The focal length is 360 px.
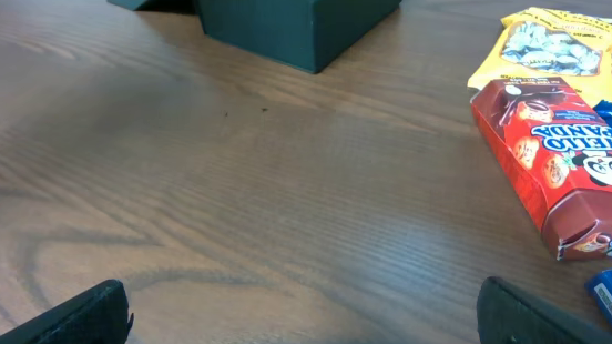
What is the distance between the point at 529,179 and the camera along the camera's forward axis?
0.801 ft

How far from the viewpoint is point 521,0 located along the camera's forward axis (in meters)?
0.468

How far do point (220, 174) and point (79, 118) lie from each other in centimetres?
18.8

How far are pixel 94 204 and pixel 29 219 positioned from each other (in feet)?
0.176

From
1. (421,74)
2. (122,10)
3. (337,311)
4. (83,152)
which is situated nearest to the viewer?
(337,311)

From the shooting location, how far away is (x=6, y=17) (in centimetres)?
56.3

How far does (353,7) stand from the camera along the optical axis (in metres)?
0.386

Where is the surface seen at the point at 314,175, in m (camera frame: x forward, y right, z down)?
(0.293, 0.007, 0.003)

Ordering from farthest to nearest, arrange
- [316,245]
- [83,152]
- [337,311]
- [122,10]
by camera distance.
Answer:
[122,10], [83,152], [316,245], [337,311]

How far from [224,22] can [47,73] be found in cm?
23.2

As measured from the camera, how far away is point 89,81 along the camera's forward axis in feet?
1.364

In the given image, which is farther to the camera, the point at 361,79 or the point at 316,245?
the point at 361,79

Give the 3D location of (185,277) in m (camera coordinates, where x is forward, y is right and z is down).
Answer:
(0.241, -0.082, 0.072)

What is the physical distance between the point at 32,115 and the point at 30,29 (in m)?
0.243

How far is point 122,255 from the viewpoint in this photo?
25.6cm

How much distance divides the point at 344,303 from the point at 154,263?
134 mm

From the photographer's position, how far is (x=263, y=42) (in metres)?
0.402

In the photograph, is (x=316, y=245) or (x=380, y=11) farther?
(x=380, y=11)

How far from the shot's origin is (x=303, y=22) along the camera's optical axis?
0.352m

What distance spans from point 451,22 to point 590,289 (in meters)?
0.341

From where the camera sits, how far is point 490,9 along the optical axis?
45.8 centimetres

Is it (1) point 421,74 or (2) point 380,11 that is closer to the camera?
(1) point 421,74

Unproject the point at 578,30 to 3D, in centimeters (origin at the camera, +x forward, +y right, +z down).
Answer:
(35.3, 26.3, -13.7)
